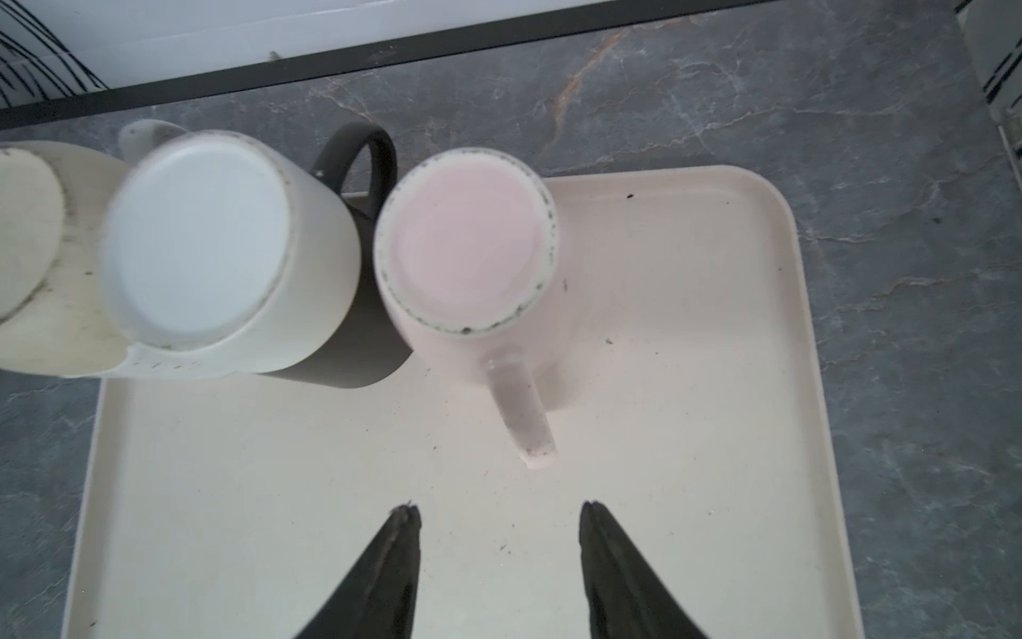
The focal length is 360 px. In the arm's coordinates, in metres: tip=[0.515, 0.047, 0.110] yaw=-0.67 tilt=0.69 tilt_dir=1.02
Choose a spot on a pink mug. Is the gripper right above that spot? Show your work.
Pink mug: at (470, 260)
Where the gripper would land: (512, 461)
Gap right in the image ≈ -0.006 m
Gap up in the image ≈ 0.065 m
Image right, in the arm's axes = (cos(yaw), sin(yaw)) = (cos(-0.67), sin(-0.67)) = (0.784, -0.621)
Image up, in the arm's axes = (-sin(yaw), cos(yaw)) = (0.621, 0.784)
Move = gap right × image right + gap up × image up = -0.006 × (0.784, -0.621) + 0.065 × (0.621, 0.784) = (0.036, 0.055) m
New position = tip + move = (0.515, 0.047) + (0.036, 0.055) = (0.551, 0.102) m
Distance to move = √(0.036² + 0.055²) = 0.066 m
Lined up (within 0.02 m)? 0.066 ≥ 0.02, so no
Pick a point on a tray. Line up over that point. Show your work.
Tray: at (246, 482)
Where the gripper would land: (512, 461)
Gap right in the image ≈ -0.148 m
Gap up in the image ≈ -0.011 m
Image right, in the arm's axes = (cos(yaw), sin(yaw)) = (cos(-0.67), sin(-0.67)) = (0.784, -0.621)
Image up, in the arm's axes = (-sin(yaw), cos(yaw)) = (0.621, 0.784)
Move = gap right × image right + gap up × image up = -0.148 × (0.784, -0.621) + (-0.011) × (0.621, 0.784) = (-0.123, 0.083) m
New position = tip + move = (0.515, 0.047) + (-0.123, 0.083) = (0.392, 0.130) m
Distance to move = √((-0.123)² + 0.083²) = 0.148 m
Lined up before the move (within 0.02 m)? 0.148 ≥ 0.02, so no
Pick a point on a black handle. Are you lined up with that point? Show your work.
Black handle: at (342, 158)
Where the gripper would land: (512, 461)
Gap right in the image ≈ -0.068 m
Gap up in the image ≈ 0.124 m
Image right, in the arm's axes = (cos(yaw), sin(yaw)) = (cos(-0.67), sin(-0.67)) = (0.784, -0.621)
Image up, in the arm's axes = (-sin(yaw), cos(yaw)) = (0.621, 0.784)
Move = gap right × image right + gap up × image up = -0.068 × (0.784, -0.621) + 0.124 × (0.621, 0.784) = (0.024, 0.139) m
New position = tip + move = (0.515, 0.047) + (0.024, 0.139) = (0.539, 0.186) m
Distance to move = √(0.024² + 0.139²) = 0.141 m
Lined up (within 0.02 m)? 0.141 ≥ 0.02, so no
